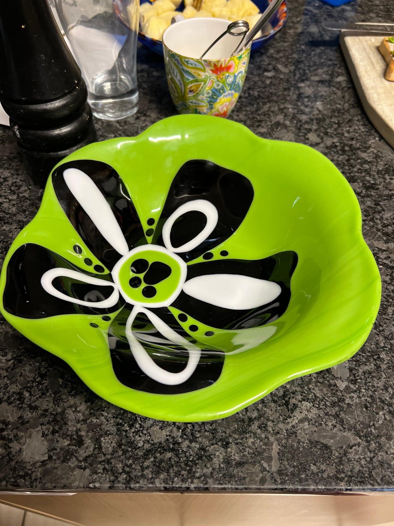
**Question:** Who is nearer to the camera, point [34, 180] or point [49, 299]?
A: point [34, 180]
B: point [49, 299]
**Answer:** B

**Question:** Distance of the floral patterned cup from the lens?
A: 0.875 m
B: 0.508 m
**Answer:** B

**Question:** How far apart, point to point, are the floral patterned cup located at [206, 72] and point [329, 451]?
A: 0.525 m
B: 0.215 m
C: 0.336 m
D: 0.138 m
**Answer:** C

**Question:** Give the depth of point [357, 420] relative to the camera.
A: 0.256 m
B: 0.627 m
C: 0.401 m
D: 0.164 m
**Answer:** C

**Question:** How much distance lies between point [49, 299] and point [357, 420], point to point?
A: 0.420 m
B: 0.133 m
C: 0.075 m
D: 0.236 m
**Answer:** D

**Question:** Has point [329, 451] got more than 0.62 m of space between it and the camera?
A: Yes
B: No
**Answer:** B

